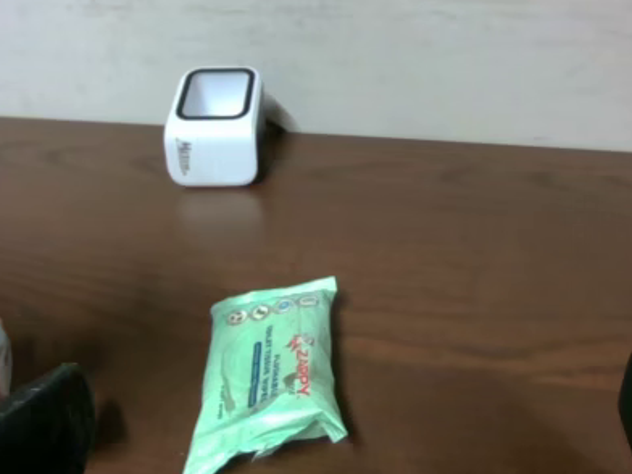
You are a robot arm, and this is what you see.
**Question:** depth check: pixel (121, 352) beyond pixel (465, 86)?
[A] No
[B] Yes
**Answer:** [A] No

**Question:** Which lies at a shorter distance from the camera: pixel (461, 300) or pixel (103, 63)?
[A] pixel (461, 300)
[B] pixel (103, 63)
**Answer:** [A] pixel (461, 300)

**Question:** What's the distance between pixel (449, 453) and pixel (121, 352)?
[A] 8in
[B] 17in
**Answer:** [A] 8in

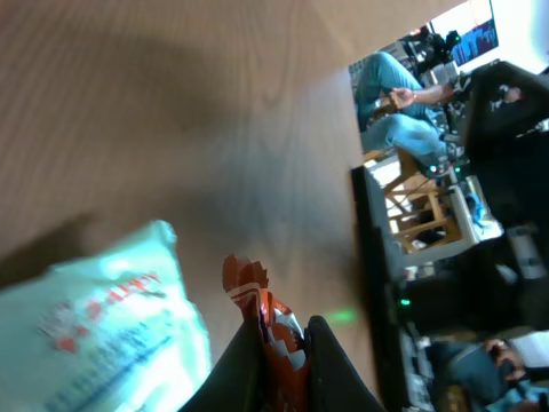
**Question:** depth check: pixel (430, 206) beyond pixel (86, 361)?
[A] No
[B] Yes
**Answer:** [B] Yes

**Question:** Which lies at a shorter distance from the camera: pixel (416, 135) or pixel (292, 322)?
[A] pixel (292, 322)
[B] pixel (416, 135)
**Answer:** [A] pixel (292, 322)

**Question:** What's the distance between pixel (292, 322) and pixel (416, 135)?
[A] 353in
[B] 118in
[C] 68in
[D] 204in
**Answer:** [C] 68in

